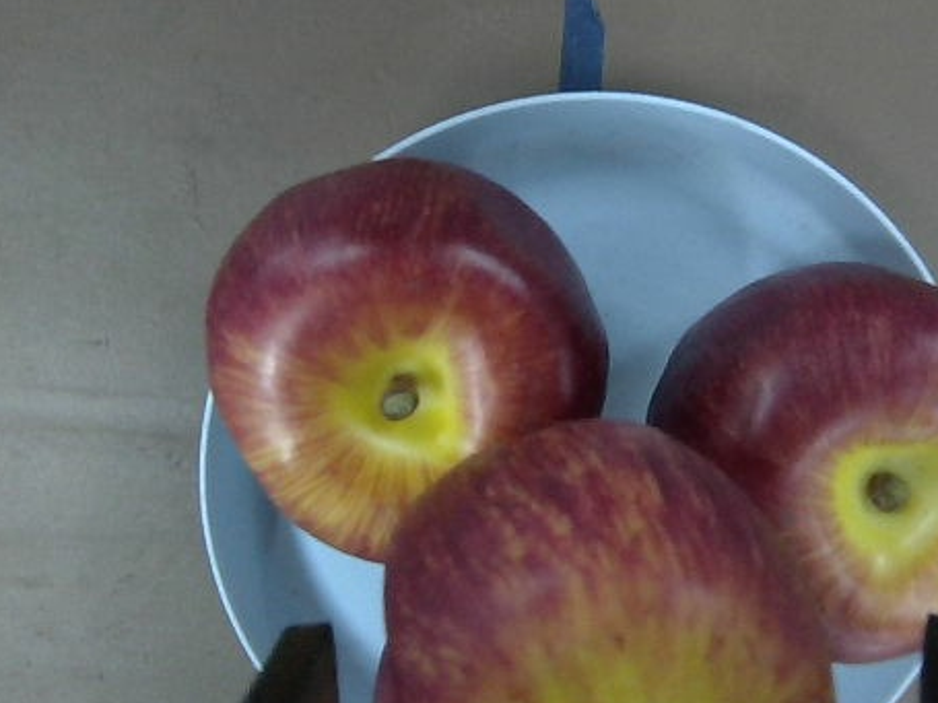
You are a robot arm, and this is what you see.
what's the forward distance to the plate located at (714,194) from the fingertips along the gripper's axis
Use centimetres.
Answer: 6.9
Figure out the distance from the fingertips to the apple. Use centimetres.
Answer: 4.8
On which side, left or right, of the fingers is the plate?
Answer: right
To line the tool tip up with the plate, do you move up or down in the image?
Answer: up
